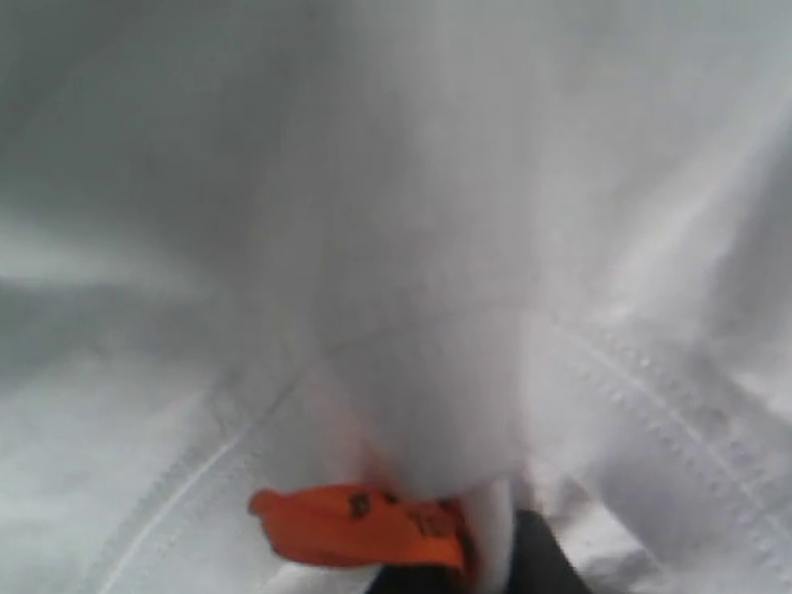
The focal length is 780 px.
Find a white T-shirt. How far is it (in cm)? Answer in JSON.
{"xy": [650, 248], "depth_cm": 11.1}
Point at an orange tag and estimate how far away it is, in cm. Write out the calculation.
Location: (340, 526)
Opposite edges: (263, 522), (464, 531)
Span in the image = √((464 − 263)² + (531 − 522)²) = 201 px
Actual span ≈ 2.9 cm
Depth = focal length × actual span / span in the image = 780 × 2.9 / 201 = 11.3 cm
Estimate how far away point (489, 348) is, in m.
0.109
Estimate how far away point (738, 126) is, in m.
0.107
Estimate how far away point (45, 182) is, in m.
0.102
